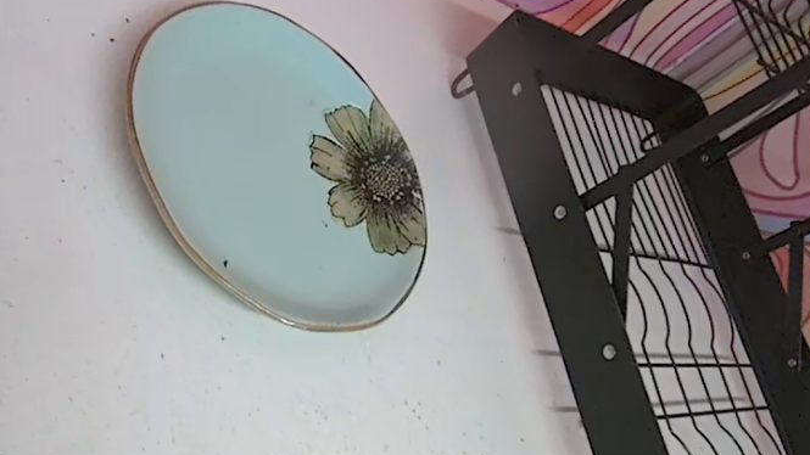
Prompt: So how far away from us is the pale green flower plate seen at (278, 168) in this picture (millimeters)? Number only.
Response: 479

Prompt: What's the actual width across the pale green flower plate seen at (278, 168) (millimeters)? Number only.
Response: 197

